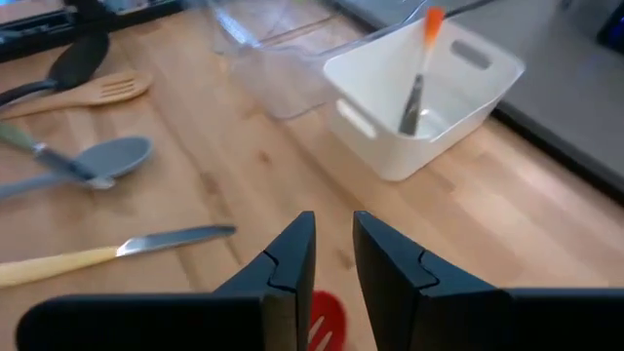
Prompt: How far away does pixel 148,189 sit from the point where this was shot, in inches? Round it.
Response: Approximately 13 inches

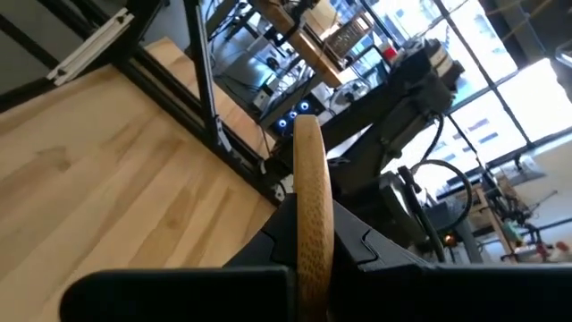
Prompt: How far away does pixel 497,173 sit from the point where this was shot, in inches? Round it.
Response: Approximately 152 inches

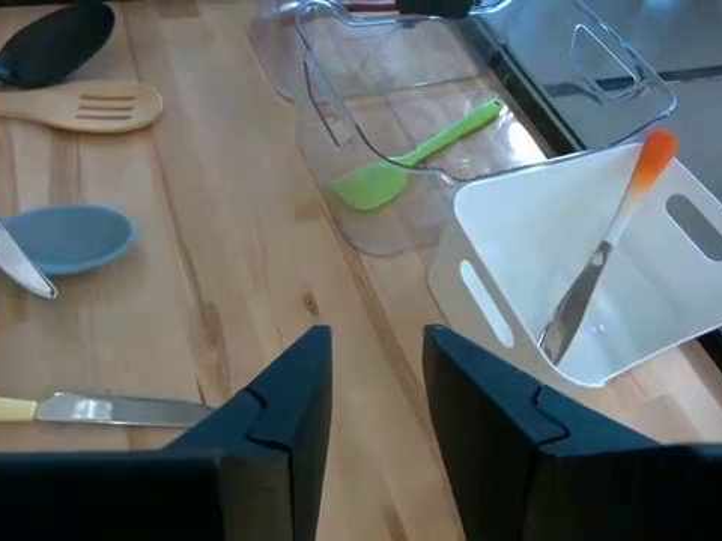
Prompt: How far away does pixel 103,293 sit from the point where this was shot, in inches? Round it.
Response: Approximately 12 inches

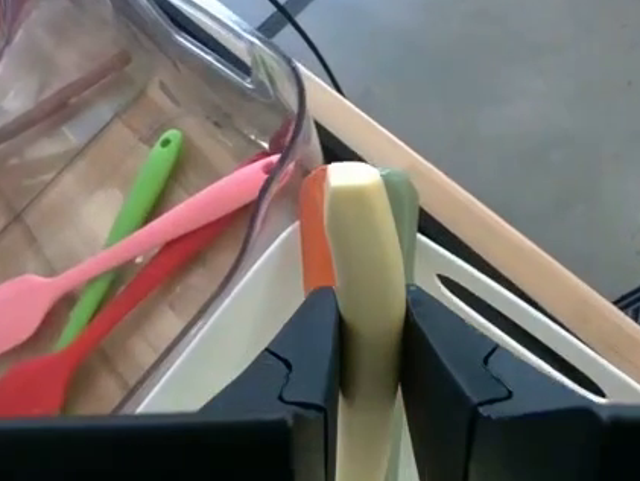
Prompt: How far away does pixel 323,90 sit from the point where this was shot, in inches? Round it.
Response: Approximately 10 inches

